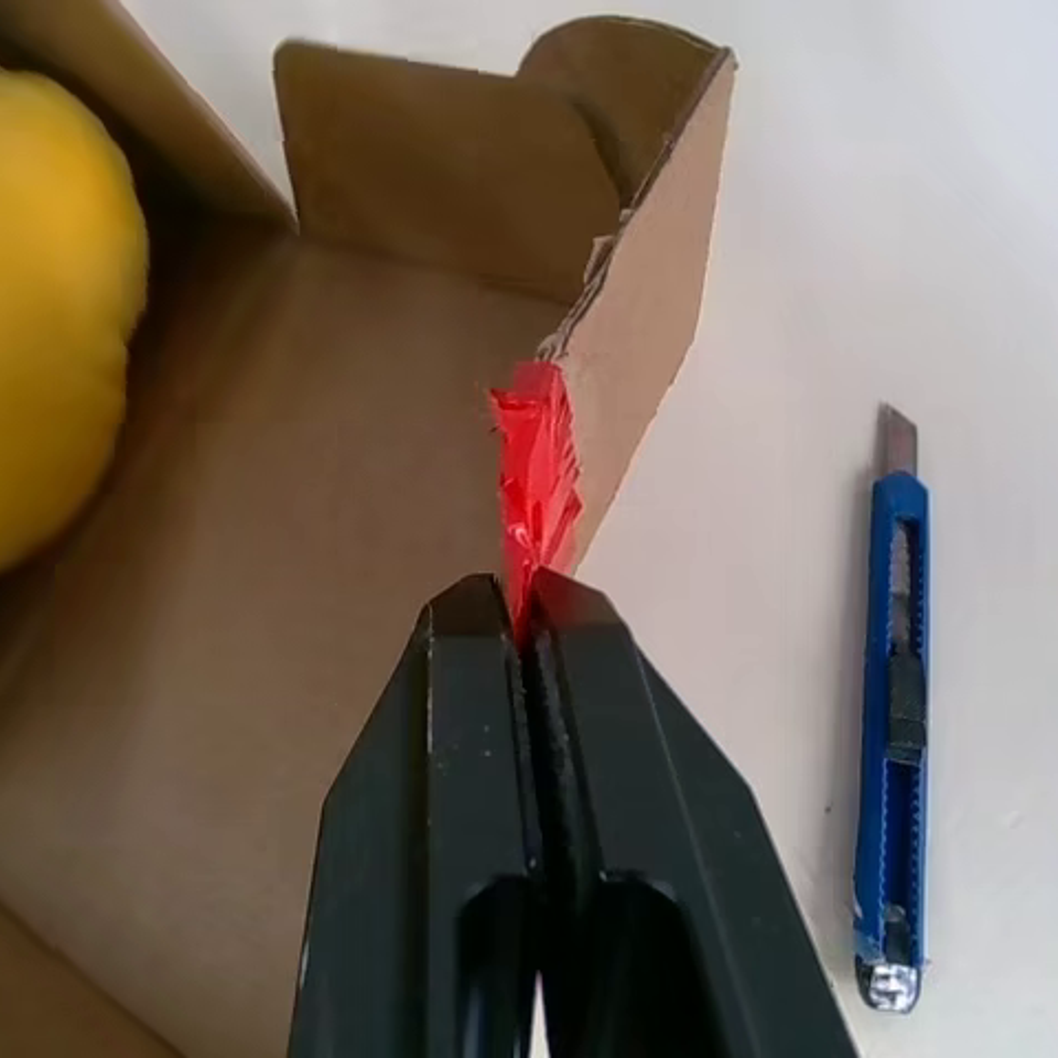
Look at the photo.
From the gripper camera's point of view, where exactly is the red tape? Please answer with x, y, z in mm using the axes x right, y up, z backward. [7, 9, -83]
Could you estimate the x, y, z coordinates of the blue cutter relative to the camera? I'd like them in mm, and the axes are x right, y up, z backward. [88, -64, -177]
